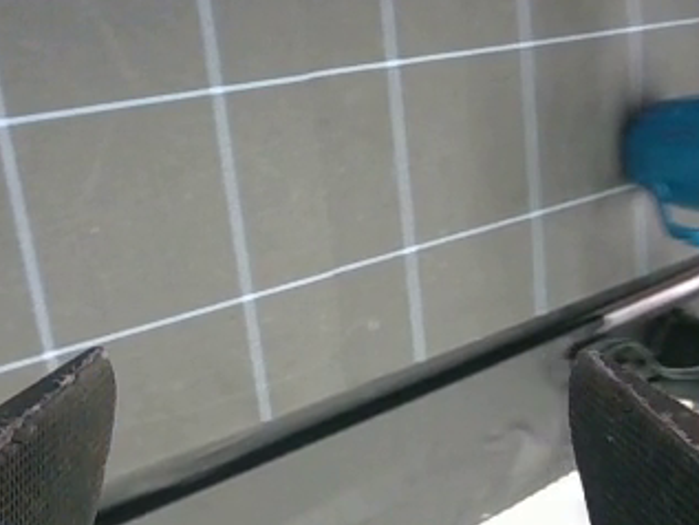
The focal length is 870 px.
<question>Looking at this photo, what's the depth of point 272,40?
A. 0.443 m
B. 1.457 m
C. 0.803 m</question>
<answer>A. 0.443 m</answer>
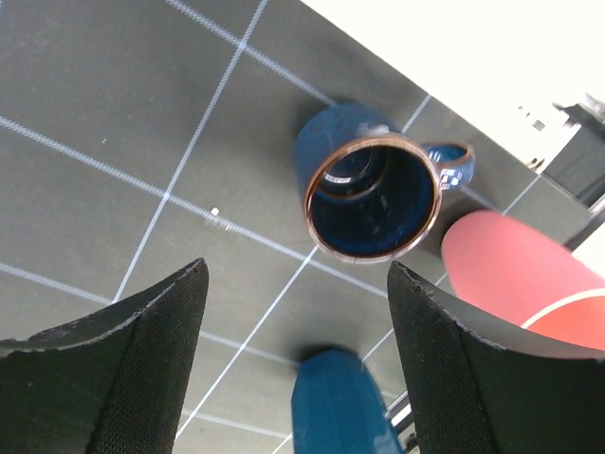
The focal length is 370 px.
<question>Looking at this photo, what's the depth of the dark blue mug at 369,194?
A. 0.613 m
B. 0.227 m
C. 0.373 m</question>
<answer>B. 0.227 m</answer>
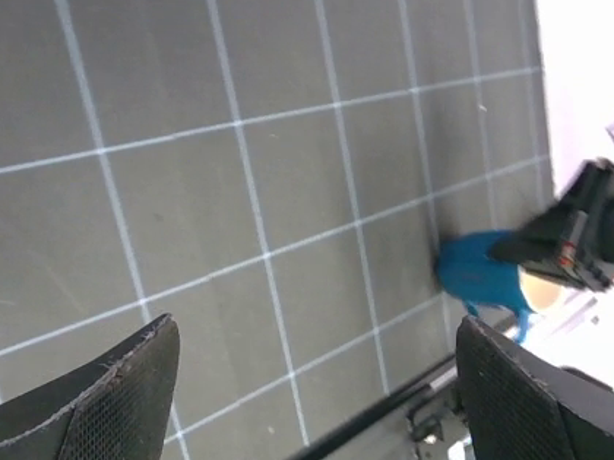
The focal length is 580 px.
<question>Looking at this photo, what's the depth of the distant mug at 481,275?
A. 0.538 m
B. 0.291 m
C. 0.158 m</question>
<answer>A. 0.538 m</answer>
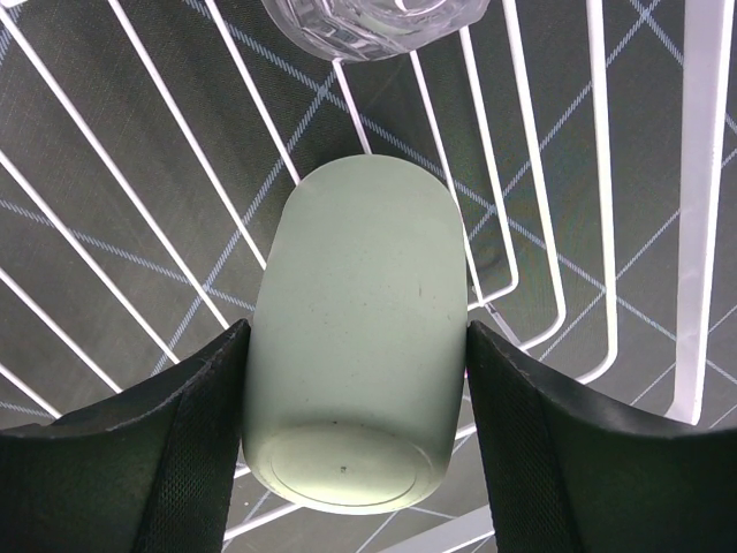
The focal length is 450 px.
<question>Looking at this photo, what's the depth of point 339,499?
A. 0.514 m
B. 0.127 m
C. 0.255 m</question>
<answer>B. 0.127 m</answer>
